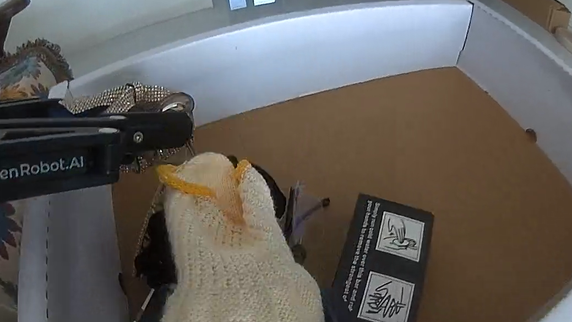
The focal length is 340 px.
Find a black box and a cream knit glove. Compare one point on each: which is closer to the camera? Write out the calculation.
Black box: at (390, 266), depth: about 18.6 cm
Cream knit glove: at (238, 299), depth: about 10.3 cm
Depths: 10.3 < 18.6
Closer to the camera: cream knit glove
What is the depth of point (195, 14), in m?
1.68
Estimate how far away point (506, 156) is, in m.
0.26
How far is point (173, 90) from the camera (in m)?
0.29
